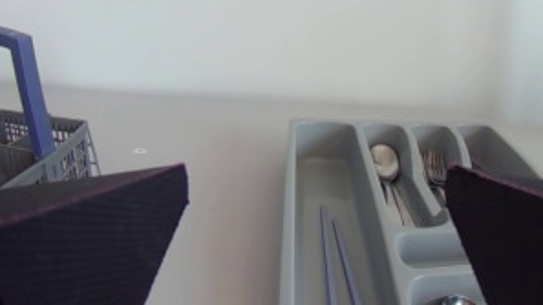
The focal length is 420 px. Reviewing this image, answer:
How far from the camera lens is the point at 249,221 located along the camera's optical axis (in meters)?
0.44

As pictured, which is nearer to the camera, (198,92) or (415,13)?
(415,13)

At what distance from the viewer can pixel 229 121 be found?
704 mm

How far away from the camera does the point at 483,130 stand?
0.52m

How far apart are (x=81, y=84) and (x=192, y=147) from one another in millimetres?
421

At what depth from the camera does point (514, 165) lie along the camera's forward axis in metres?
0.44

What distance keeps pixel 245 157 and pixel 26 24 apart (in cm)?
64.7

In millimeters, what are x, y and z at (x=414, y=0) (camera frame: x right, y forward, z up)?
(270, 717, 283)

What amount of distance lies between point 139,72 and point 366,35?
46.8 cm

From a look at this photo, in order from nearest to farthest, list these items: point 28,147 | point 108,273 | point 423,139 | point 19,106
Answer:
1. point 108,273
2. point 28,147
3. point 423,139
4. point 19,106

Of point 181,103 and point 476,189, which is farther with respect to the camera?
point 181,103

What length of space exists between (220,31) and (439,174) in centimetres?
49.6

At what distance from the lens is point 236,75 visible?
81.2 centimetres

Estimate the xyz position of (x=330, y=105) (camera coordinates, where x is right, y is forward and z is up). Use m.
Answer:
(0.114, 0.802, 0.092)

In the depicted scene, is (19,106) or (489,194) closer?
(489,194)

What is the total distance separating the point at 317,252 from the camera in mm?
383

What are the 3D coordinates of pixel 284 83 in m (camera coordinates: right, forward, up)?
(0.025, 0.809, 0.136)

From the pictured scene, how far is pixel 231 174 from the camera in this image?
0.53 metres

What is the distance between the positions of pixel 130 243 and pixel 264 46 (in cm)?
73.9

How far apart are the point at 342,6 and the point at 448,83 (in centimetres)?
26.8

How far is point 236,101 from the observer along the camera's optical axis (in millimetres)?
808

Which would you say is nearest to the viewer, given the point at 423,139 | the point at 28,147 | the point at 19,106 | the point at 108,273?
the point at 108,273

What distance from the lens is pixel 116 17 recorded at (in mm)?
786
